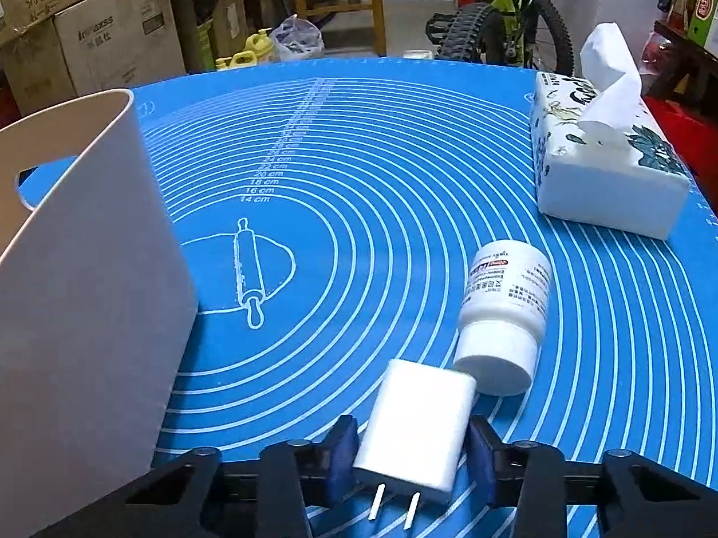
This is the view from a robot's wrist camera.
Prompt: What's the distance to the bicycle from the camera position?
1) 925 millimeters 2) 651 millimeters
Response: 2)

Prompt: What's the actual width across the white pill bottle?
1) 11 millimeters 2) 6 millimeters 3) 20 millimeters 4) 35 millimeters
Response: 4)

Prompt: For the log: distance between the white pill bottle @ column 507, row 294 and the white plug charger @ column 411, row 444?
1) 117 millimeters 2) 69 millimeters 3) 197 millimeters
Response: 2)

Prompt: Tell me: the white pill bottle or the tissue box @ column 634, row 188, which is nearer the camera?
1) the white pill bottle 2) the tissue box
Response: 1)

